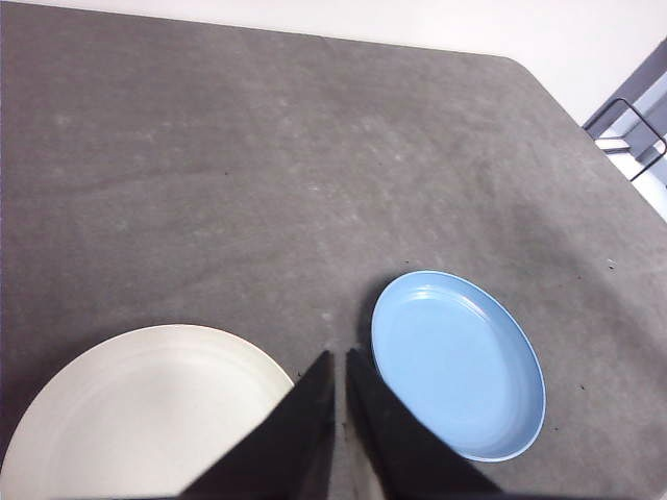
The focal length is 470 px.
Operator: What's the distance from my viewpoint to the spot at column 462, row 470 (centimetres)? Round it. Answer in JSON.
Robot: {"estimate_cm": 7}
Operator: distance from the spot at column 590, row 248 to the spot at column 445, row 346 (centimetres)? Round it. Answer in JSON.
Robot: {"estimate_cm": 39}
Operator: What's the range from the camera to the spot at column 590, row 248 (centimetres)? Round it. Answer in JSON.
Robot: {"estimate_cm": 74}
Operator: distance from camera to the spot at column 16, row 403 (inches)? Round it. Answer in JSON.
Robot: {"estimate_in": 13}
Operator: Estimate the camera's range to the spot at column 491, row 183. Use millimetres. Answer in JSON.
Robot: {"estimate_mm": 736}
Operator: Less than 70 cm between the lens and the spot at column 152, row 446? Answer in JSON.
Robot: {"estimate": true}
